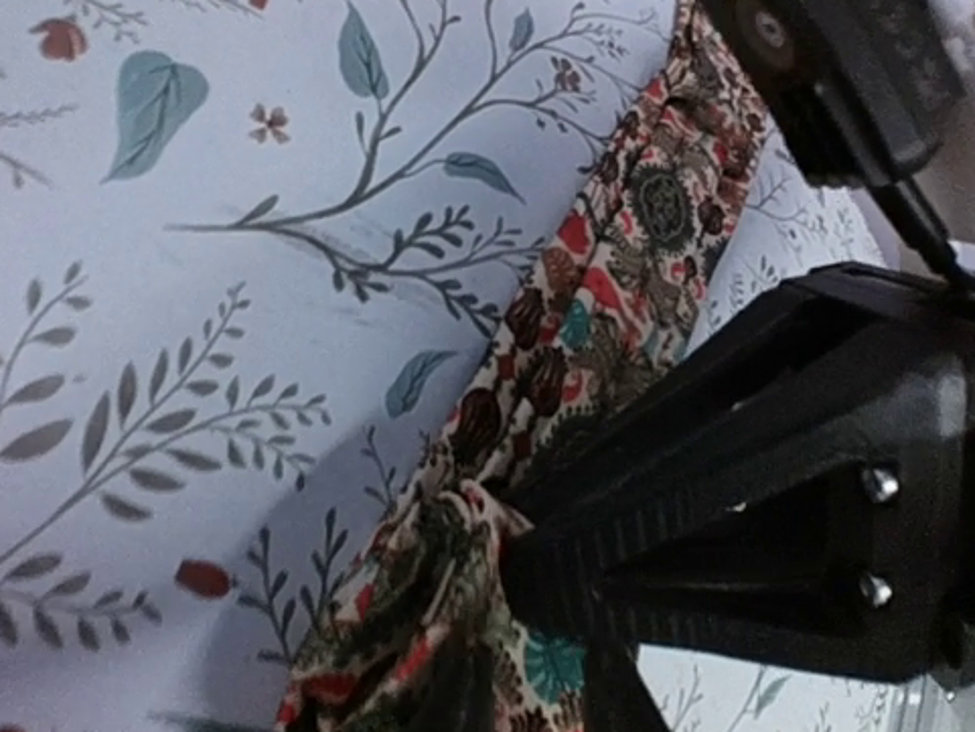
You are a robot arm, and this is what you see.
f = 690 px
gripper to the fabric located at (605,313) move?? left right up down fwd back
No need to be exact. Answer: 17 millimetres right; 11 millimetres up; 104 millimetres forward
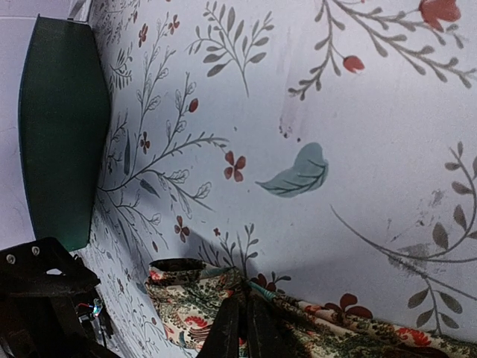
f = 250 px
gripper to the fabric located at (188,289) move?? left right up down fwd back
No need to be exact. Answer: 23 millimetres left; 4 millimetres up; 6 millimetres forward
